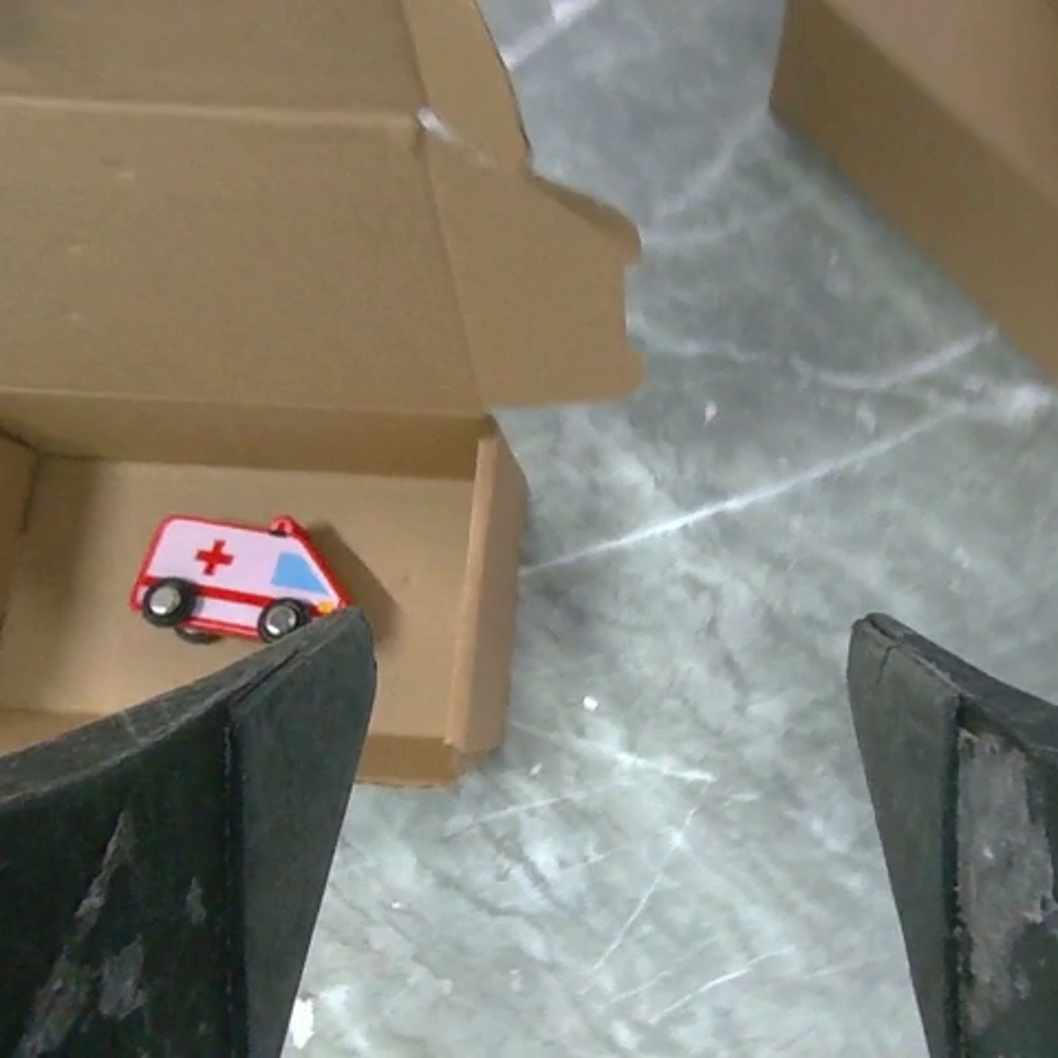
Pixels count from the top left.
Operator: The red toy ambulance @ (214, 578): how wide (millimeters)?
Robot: It measures about 36 mm.
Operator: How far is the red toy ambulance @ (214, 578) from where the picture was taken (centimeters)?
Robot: Roughly 27.5 cm.
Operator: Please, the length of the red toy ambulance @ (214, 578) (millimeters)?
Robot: Looks like 63 mm.
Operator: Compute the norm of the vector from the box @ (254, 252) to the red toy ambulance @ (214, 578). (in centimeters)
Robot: That's roughly 11.8 cm.
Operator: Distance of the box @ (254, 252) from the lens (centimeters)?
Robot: Roughly 20.4 cm from the viewpoint.
